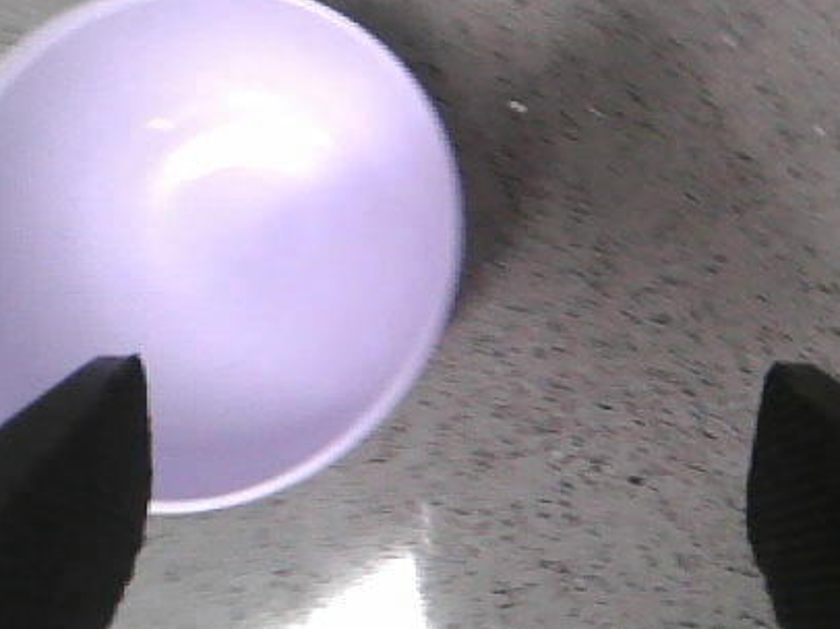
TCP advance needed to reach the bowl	158 millimetres
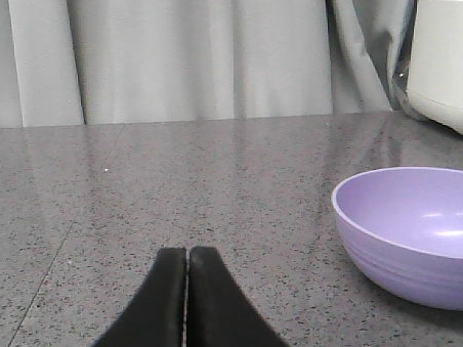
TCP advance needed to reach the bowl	220 millimetres
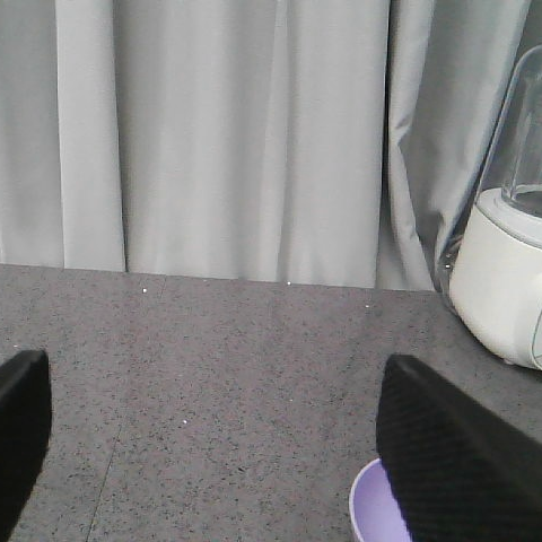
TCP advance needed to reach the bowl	235 millimetres
